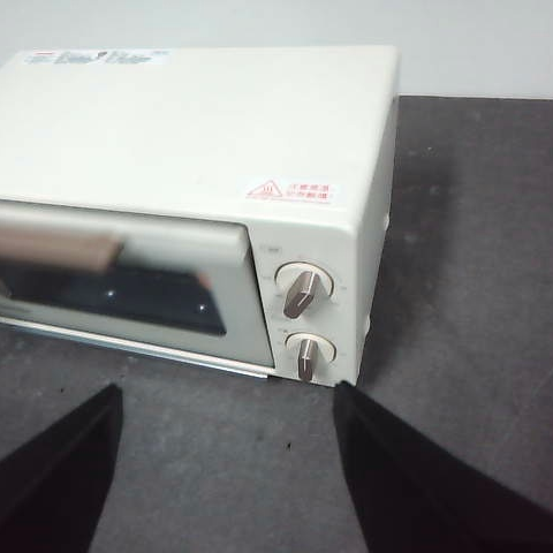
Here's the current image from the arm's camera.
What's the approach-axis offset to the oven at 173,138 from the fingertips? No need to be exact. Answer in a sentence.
The along-axis distance from the fingertips to the oven at 173,138 works out to 270 mm.
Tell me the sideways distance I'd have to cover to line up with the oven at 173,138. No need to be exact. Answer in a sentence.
With respect to the gripper tips, the lateral displacement of the oven at 173,138 is 38 mm to the left.
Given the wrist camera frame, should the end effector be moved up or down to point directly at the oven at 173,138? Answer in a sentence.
To aim directly at the oven at 173,138, the end effector must shift, in its own camera frame, up.
